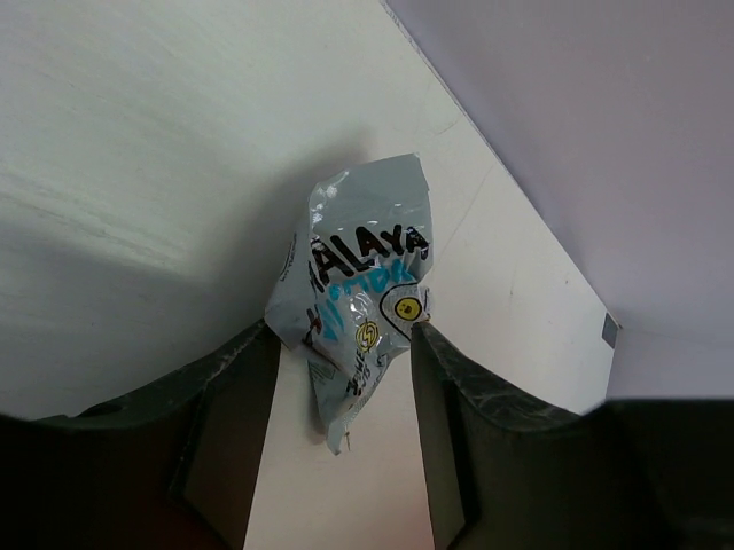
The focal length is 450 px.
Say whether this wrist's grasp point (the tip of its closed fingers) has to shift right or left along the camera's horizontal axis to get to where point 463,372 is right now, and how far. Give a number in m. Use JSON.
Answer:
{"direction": "right", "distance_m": 0.028}

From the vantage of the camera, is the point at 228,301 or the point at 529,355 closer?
the point at 228,301

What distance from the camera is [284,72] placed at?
145 millimetres

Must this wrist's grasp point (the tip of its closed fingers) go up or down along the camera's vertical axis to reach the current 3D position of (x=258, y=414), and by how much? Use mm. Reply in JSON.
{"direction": "down", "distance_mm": 20}

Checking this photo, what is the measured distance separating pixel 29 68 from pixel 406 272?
12.1cm

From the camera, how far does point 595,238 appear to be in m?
0.38

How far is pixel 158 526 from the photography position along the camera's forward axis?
2.73 inches

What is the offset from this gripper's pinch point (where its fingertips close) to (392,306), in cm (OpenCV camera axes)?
(1.8, -0.6, 2.2)

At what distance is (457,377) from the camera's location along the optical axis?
9.3 centimetres

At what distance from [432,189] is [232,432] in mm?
160

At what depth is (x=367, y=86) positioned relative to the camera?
176 mm

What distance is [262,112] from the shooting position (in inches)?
5.53

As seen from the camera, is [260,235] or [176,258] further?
[260,235]

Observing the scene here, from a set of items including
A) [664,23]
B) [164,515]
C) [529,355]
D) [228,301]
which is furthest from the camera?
[529,355]

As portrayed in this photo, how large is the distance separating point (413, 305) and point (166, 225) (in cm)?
9.3

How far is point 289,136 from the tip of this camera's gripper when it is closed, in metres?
0.07

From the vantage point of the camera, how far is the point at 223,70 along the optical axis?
0.422 ft

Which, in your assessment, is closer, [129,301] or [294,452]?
[129,301]

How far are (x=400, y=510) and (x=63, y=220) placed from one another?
0.21m

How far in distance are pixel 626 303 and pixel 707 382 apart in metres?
0.22

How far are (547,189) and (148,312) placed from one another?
0.939 ft

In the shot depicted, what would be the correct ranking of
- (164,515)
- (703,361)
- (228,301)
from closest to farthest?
1. (164,515)
2. (228,301)
3. (703,361)

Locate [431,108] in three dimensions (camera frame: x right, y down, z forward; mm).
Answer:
(35, -81, 212)

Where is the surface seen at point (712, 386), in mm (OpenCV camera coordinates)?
(497, 151, 624)

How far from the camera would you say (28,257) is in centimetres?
9.9

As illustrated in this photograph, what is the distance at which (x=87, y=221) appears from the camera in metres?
0.11

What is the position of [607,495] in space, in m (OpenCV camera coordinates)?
(0.020, 0.017, 0.035)
